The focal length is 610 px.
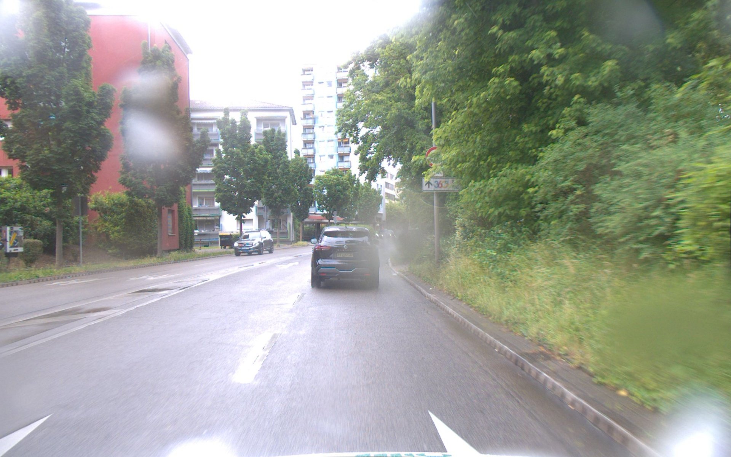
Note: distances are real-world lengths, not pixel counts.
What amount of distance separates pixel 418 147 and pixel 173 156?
47.8ft

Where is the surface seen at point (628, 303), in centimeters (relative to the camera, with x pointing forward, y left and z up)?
(703, -294, -85)

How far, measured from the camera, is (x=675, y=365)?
5.22 metres

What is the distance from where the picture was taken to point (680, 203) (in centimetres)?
500

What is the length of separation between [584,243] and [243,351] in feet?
19.9

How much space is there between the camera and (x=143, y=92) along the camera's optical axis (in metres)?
34.3

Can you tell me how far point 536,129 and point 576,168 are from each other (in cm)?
275

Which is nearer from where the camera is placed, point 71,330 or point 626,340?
point 626,340

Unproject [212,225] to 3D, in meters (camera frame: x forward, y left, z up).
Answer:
(73.30, 18.95, -0.11)

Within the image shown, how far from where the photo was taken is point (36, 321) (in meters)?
10.9

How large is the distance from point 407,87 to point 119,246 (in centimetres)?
2617

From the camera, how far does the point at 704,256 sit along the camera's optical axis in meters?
5.58

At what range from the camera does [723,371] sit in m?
4.36

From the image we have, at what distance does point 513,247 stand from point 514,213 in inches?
28.3

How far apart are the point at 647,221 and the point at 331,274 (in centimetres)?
883

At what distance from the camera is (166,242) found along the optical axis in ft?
133

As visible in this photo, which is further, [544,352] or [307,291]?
[307,291]

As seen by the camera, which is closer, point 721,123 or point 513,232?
point 721,123

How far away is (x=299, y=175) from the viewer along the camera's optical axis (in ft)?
207

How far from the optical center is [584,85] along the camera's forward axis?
11359 mm

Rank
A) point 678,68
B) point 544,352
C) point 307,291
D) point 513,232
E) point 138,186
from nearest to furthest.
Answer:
point 544,352 → point 678,68 → point 513,232 → point 307,291 → point 138,186

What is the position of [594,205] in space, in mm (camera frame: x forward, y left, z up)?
(10081, -3666, 302)

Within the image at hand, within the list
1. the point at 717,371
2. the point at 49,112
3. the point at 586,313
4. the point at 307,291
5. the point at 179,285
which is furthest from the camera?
the point at 49,112
